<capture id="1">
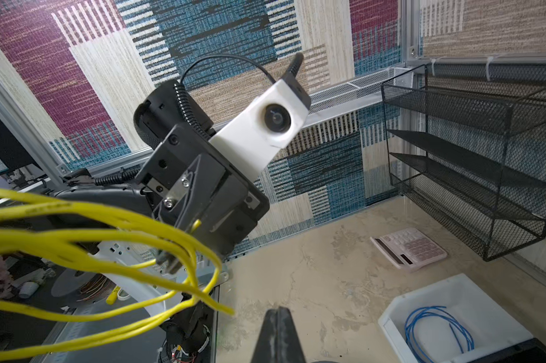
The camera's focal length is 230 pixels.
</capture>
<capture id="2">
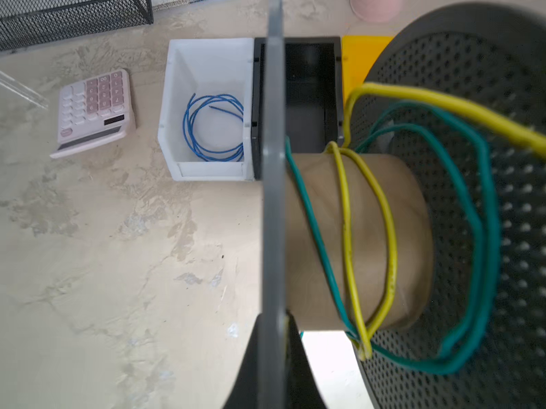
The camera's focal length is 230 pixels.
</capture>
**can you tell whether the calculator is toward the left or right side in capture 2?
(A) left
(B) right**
A

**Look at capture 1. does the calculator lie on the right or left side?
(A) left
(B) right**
B

